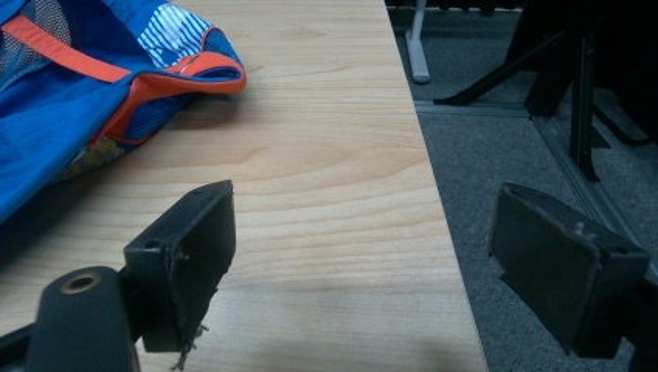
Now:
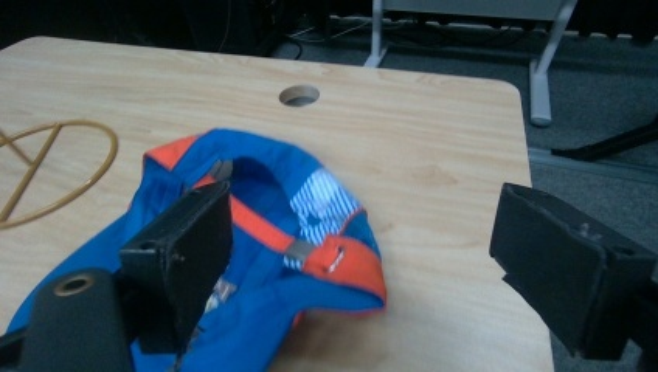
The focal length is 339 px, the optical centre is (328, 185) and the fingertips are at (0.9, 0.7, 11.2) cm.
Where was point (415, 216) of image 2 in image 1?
[285, 59]
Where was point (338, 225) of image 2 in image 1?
[196, 50]
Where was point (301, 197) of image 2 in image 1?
[150, 31]
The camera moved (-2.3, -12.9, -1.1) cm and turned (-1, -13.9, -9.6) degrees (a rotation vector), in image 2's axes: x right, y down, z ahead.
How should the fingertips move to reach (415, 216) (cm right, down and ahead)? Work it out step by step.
In image 1: (285, 59)
Lens distortion: small
With the camera's turn undone = (285, 59) rotated by (1, 13.9, 9.6) degrees = (390, 53)
Parallax in y = 53 - 216 = -163 px
Pixels from centre = 53 - 185 = -132 px
Depth = (focal length · move down - pixels from centre · move ahead) / parallax = (339 · (-12.9) - (-132) · (-1.1)) / (-163) = (-4373.1 - 145.2) / (-163) = -4518.3 / (-163) = 27.7 cm
Right of the camera = (x - centre x) · depth / focal length = (415 - 328) · 27.7 / 339 = 7.1 cm
Down from the camera = (y - centre y) · depth / focal length = (216 - 185) · 27.7 / 339 = 2.5 cm
Offset = (right, down, depth) - fingertips = (7.1, 2.5, 27.7) - (0.9, 0.7, 11.2) = (6.2, 1.8, 16.5) cm
Between the fingers? no
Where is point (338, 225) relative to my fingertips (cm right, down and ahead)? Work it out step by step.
In image 1: (196, 50)
Lens distortion: small
With the camera's turn undone = (196, 50) rotated by (1, 13.9, 9.6) degrees = (306, 38)
Parallax in y = 38 - 225 = -187 px
Pixels from centre = 38 - 185 = -147 px
Depth = (focal length · move down - pixels from centre · move ahead) / parallax = (339 · (-12.9) - (-147) · (-1.1)) / (-187) = (-4373.1 - 161.7) / (-187) = -4534.8 / (-187) = 24.3 cm
Right of the camera = (x - centre x) · depth / focal length = (338 - 328) · 24.3 / 339 = 0.7 cm
Down from the camera = (y - centre y) · depth / focal length = (225 - 185) · 24.3 / 339 = 2.9 cm
Offset = (right, down, depth) - fingertips = (0.7, 2.9, 24.3) - (0.9, 0.7, 11.2) = (-0.2, 2.2, 13.1) cm
Between the fingers? no
